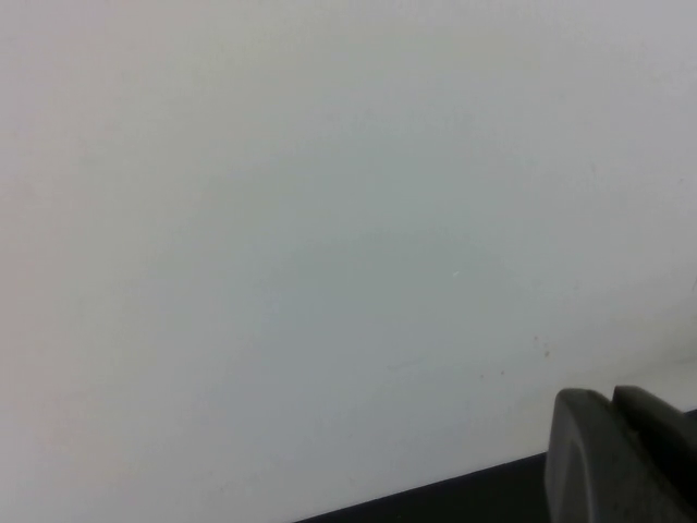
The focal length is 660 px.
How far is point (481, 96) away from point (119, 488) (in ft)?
1.430

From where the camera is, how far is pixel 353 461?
0.607 metres

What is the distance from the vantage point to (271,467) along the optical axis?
59.1 cm

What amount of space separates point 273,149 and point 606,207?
0.918 feet

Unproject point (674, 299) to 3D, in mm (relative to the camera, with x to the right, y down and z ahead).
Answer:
(294, 28, 608)

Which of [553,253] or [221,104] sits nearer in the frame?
[221,104]

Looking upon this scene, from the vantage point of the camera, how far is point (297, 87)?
0.468m

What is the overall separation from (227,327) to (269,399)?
0.079m

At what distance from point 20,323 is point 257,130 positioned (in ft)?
0.740

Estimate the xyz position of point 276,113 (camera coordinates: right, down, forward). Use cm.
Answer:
(-5.3, -11.0, 47.1)

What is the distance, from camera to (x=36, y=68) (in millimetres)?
430

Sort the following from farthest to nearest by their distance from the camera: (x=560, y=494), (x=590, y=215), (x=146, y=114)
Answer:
(x=590, y=215)
(x=146, y=114)
(x=560, y=494)

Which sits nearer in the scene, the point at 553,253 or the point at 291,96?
the point at 291,96

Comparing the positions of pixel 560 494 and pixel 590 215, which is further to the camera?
pixel 590 215

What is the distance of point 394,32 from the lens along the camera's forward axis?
469 mm

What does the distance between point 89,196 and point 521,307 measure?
0.358m

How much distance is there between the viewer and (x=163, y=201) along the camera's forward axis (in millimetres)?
478

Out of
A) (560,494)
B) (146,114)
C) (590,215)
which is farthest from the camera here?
(590,215)

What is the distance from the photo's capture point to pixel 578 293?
0.583 metres

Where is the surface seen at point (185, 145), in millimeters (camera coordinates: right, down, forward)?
(-116, -86, 467)

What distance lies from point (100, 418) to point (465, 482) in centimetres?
33.7

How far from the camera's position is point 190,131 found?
0.464 metres

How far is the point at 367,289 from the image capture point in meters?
0.538
